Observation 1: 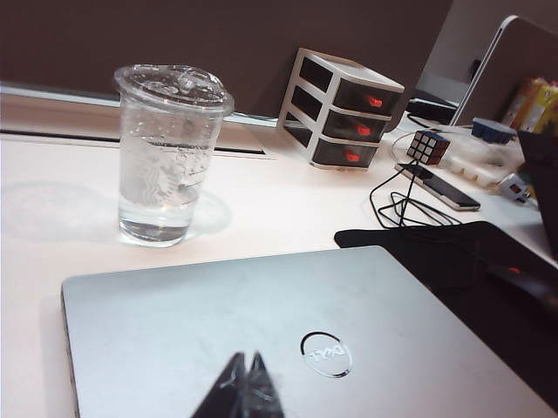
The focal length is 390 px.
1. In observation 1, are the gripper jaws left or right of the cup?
right
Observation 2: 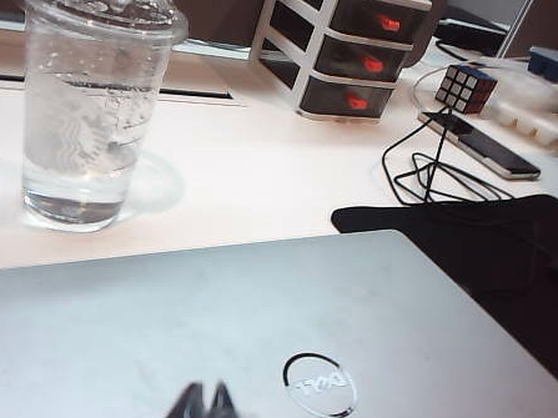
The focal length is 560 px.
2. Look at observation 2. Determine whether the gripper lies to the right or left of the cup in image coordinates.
right
